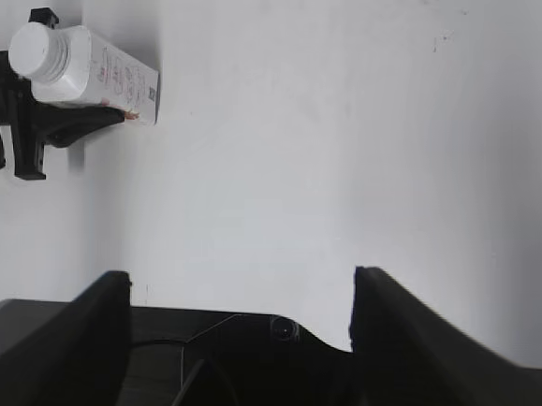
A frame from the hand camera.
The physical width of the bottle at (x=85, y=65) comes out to 6 cm.
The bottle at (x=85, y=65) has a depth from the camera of 34 cm.
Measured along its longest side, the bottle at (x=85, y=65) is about 13 cm.
